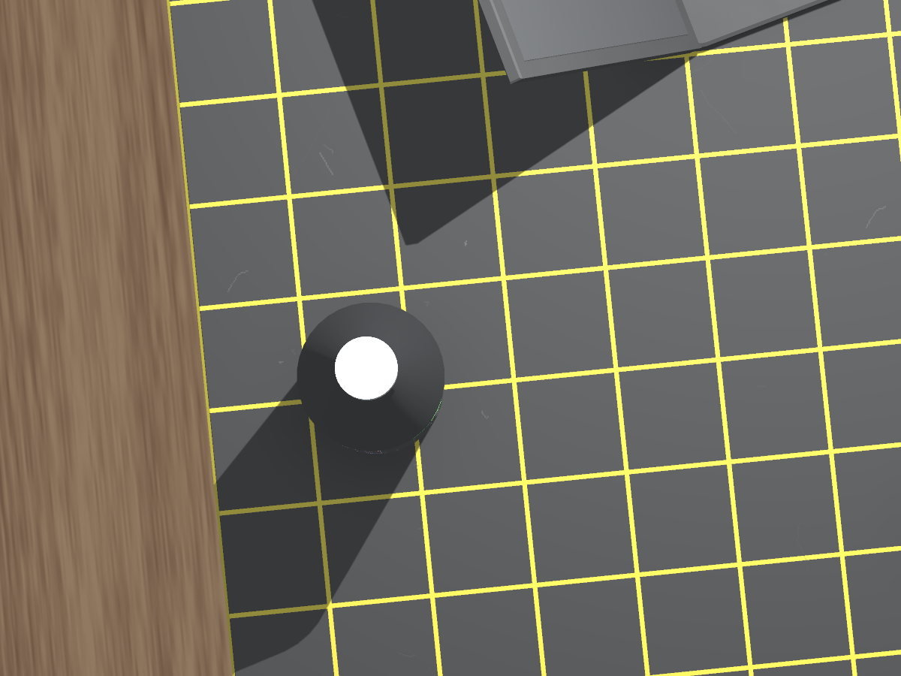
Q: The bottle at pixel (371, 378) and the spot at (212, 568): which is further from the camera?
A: the spot at (212, 568)
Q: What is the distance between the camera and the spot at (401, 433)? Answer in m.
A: approximately 1.64 meters
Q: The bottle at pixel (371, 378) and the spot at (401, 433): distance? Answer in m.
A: approximately 0.11 meters
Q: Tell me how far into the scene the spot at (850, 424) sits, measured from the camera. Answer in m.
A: approximately 1.84 meters
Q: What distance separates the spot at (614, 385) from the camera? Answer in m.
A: approximately 1.84 meters
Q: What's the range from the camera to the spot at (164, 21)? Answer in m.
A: approximately 2.70 meters
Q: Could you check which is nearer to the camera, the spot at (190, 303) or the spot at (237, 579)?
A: the spot at (237, 579)
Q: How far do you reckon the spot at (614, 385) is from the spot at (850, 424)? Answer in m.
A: approximately 0.14 meters
